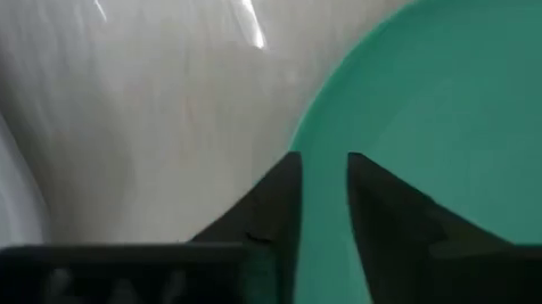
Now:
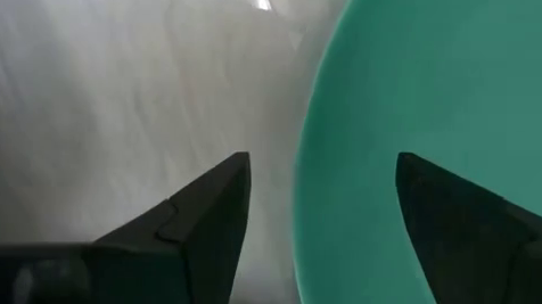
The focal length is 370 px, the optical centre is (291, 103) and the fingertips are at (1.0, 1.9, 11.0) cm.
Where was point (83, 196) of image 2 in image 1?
[123, 203]
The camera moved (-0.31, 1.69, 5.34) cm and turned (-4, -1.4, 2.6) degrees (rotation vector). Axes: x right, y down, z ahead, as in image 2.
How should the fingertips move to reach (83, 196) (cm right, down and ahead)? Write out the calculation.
Match in image 1: (123, 203)
Lens distortion: small
With the camera's turn undone = (123, 203) rotated by (4, 1.4, -2.6) degrees = (140, 182)
Shift in x = 140 - 83 = 57 px
Pixels from centre = 140 - 291 = -151 px
Depth = (focal length * move right - pixels from centre * move ahead) / shift = (370 * (-0.31) - (-151) * 5.34) / 57 = (-114.7 - (-806.34)) / 57 = 691.64 / 57 = 12.1 cm
Right of the camera = (x - centre x) * depth / focal length = (83 - 291) * 12.1 / 370 = -6.8 cm
Down from the camera = (y - centre y) * depth / focal length = (196 - 103) * 12.1 / 370 = 3.0 cm
Offset = (right, down, depth) - fingertips = (-6.8, 3.0, 12.1) - (1.0, 1.9, 11.0) = (-7.8, 1.1, 1.1) cm
Would closing now pinch that exact spot? no
